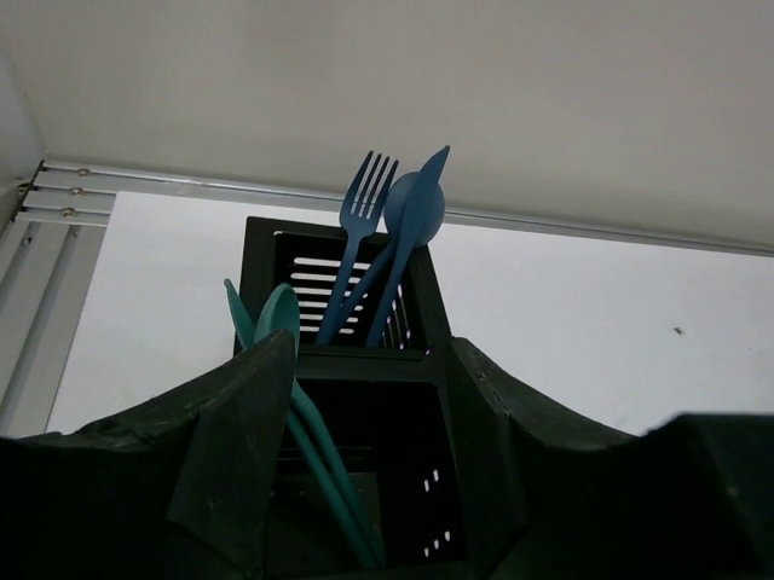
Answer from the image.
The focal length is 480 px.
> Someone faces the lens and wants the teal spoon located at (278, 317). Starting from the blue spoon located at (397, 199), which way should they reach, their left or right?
right
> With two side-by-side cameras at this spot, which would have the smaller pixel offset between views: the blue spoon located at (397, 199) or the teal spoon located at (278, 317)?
the blue spoon
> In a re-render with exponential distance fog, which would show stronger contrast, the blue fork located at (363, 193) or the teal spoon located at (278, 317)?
the teal spoon
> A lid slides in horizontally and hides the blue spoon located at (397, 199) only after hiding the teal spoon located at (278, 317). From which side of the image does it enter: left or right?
left
